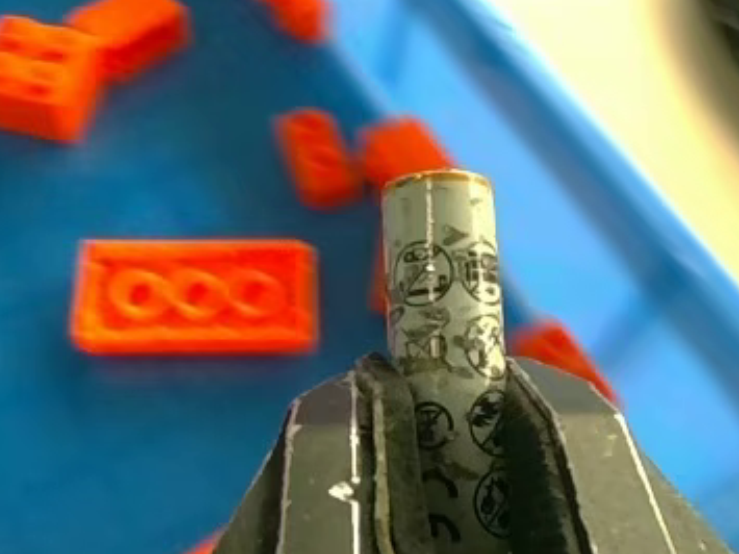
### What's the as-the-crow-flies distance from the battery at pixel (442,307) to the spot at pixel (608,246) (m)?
0.116 m

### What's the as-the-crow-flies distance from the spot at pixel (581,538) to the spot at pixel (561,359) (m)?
0.152 m

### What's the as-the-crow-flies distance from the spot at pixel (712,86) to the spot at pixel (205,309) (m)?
0.201 m

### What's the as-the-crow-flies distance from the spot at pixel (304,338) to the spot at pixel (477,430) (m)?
0.124 m

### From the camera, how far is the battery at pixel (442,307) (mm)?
95 mm

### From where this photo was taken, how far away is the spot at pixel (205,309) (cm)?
21.7 cm

